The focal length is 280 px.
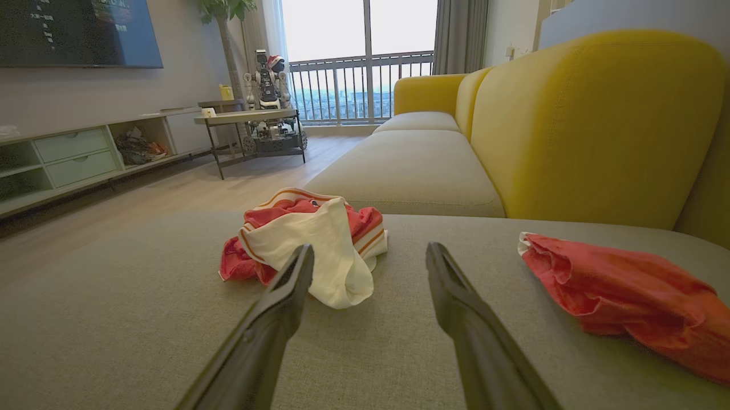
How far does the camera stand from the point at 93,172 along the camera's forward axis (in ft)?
5.870

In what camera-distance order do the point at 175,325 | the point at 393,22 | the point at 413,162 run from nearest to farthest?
1. the point at 175,325
2. the point at 413,162
3. the point at 393,22

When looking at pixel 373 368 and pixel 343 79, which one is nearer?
pixel 373 368

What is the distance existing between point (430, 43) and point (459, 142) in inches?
116.61

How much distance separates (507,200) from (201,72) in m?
3.495

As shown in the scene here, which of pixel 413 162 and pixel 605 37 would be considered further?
pixel 413 162

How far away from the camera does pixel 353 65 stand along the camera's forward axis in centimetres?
376.6

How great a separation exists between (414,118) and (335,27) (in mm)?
2475

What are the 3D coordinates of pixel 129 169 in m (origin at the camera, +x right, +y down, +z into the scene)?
(-1.726, -0.428, 2.009)

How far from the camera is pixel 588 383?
0.208m

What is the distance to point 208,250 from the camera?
0.421m

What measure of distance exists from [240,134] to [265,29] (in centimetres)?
177.9

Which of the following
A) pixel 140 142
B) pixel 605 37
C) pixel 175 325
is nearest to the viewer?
pixel 175 325

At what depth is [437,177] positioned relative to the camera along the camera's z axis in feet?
2.513

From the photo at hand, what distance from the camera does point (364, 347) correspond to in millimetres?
249

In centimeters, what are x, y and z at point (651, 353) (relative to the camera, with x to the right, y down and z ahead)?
(23.9, 10.6, 22.3)

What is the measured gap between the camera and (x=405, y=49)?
355.7cm

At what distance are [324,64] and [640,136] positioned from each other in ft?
13.405

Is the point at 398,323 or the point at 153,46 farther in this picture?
the point at 153,46

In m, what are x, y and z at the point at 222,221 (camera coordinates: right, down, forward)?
(-0.272, -0.012, 0.532)

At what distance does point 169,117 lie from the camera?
2.281m

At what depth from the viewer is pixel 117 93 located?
2192 mm

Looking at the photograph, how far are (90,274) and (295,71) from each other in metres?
4.290
